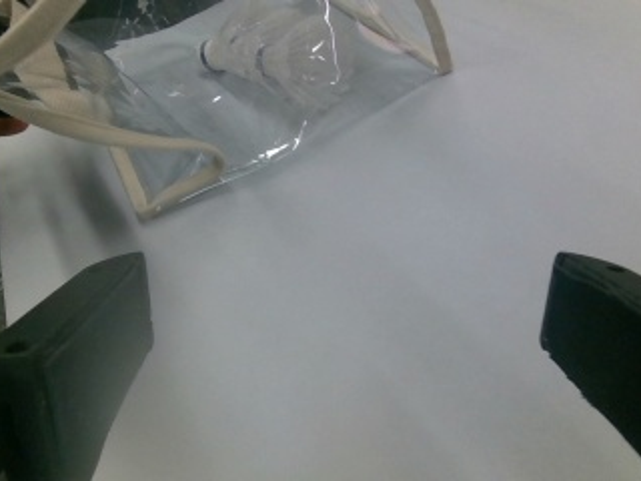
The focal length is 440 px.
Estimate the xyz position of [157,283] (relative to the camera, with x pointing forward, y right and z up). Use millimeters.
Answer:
(256, -98, -26)

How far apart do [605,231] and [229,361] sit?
0.198 meters

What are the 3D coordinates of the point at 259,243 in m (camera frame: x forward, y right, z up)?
(0.259, -0.037, -0.002)

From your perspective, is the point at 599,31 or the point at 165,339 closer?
the point at 165,339

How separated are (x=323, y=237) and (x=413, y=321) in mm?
72

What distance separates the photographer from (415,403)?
18.8 centimetres

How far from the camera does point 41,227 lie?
308 mm

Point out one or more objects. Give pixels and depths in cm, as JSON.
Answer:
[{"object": "bag", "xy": [213, 111], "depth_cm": 34.8}, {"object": "shuttlecocks", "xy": [283, 47], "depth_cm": 38.7}]

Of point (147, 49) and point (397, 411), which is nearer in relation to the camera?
point (397, 411)

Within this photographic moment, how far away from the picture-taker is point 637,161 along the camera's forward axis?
24.0 centimetres

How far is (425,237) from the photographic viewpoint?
0.238 m

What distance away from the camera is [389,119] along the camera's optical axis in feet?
0.992

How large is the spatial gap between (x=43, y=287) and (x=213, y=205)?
121 millimetres

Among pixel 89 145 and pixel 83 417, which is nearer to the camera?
pixel 83 417

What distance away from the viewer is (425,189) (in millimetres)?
258

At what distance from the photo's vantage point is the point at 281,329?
0.728 feet

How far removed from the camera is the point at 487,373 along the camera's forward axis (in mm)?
189

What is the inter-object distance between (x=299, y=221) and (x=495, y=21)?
23.7 centimetres
